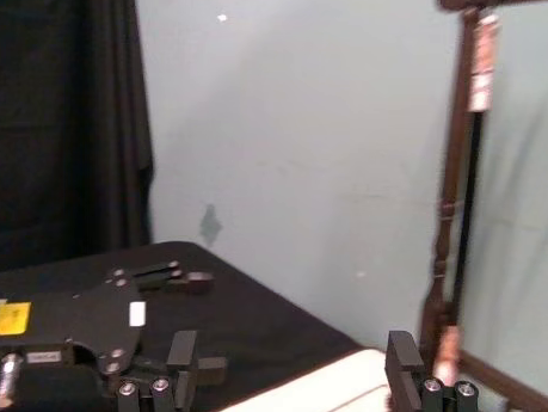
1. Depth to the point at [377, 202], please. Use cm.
48.4cm
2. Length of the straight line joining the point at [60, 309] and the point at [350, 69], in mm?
354mm
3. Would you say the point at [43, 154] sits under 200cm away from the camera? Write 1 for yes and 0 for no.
1
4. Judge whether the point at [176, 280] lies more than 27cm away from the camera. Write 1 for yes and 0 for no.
1
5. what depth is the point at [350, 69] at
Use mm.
486mm
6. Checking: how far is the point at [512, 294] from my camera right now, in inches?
15.1in
